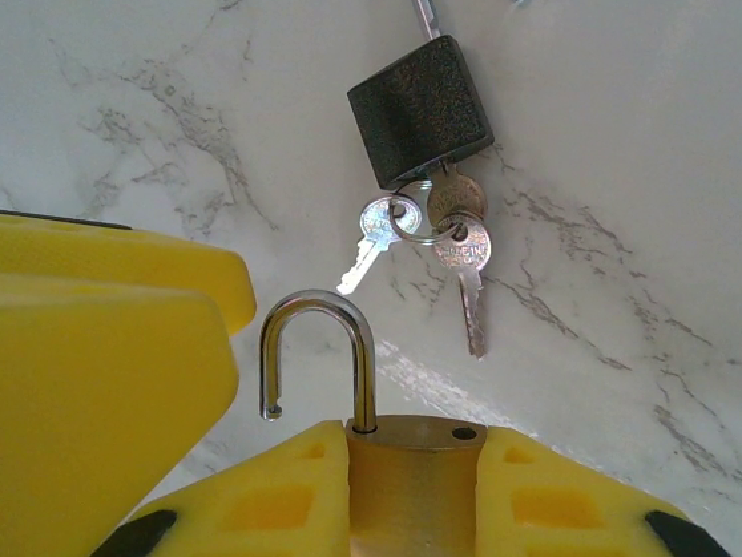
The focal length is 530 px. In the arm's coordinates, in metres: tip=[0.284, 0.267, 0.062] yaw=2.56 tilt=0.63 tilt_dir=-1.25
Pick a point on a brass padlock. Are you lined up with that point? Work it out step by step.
Brass padlock: pixel (412, 484)
Going straight down, the gripper lands at: (412, 457)
Error right in the image ≈ 0.007 m
Error up in the image ≈ 0.002 m
Image right, in the arm's axes = (cos(yaw), sin(yaw)) = (cos(2.56), sin(2.56)) = (-0.836, 0.549)
Image up, in the arm's axes = (-sin(yaw), cos(yaw)) = (-0.549, -0.836)
Move = error right * image right + error up * image up = 0.007 * (-0.836, 0.549) + 0.002 * (-0.549, -0.836) = (-0.007, 0.002) m
Goal = tip + move = (0.284, 0.267) + (-0.007, 0.002) = (0.277, 0.269) m
Distance to move = sqrt((-0.007)^2 + 0.002^2) = 0.007 m
Lined up (within 0.02 m)? 0.007 < 0.02, so yes
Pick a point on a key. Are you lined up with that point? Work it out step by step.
Key: pixel (466, 271)
Going straight down, the gripper lands at: (412, 457)
Error right in the image ≈ -0.009 m, ignoring height (the point only appears right of the landing spot because of the viewpoint)
Error up in the image ≈ 0.030 m
Image right, in the arm's axes = (cos(yaw), sin(yaw)) = (cos(2.56), sin(2.56)) = (-0.836, 0.549)
Image up, in the arm's axes = (-sin(yaw), cos(yaw)) = (-0.549, -0.836)
Move = error right * image right + error up * image up = -0.009 * (-0.836, 0.549) + 0.030 * (-0.549, -0.836) = (-0.009, -0.030) m
Goal = tip + move = (0.284, 0.267) + (-0.009, -0.030) = (0.275, 0.237) m
Distance to move = sqrt((-0.009)^2 + (-0.030)^2) = 0.031 m
Lined up (within 0.02 m)? 0.031 >= 0.02, so no
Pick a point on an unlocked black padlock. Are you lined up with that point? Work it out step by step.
Unlocked black padlock: pixel (419, 112)
Going straight down, the gripper lands at: (412, 457)
Error right in the image ≈ -0.018 m
Error up in the image ≈ 0.069 m
Image right, in the arm's axes = (cos(yaw), sin(yaw)) = (cos(2.56), sin(2.56)) = (-0.836, 0.549)
Image up, in the arm's axes = (-sin(yaw), cos(yaw)) = (-0.549, -0.836)
Move = error right * image right + error up * image up = -0.018 * (-0.836, 0.549) + 0.069 * (-0.549, -0.836) = (-0.023, -0.068) m
Goal = tip + move = (0.284, 0.267) + (-0.023, -0.068) = (0.261, 0.199) m
Distance to move = sqrt((-0.023)^2 + (-0.068)^2) = 0.072 m
Lined up (within 0.02 m)? 0.072 >= 0.02, so no
